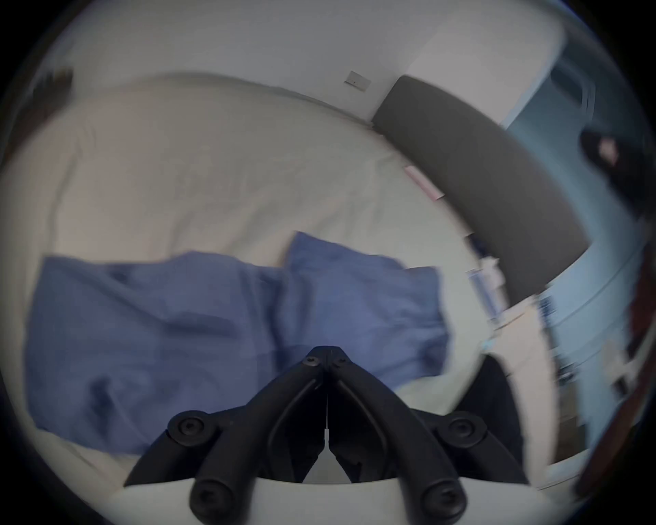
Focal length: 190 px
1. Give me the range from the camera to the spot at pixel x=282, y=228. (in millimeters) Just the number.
215
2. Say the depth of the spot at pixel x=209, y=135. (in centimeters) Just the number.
25.7
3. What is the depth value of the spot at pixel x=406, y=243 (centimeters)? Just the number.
33.8
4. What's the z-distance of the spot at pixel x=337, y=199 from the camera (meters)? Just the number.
0.306
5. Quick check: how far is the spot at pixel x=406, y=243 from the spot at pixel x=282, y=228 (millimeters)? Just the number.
231
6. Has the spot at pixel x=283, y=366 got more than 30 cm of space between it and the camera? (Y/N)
N
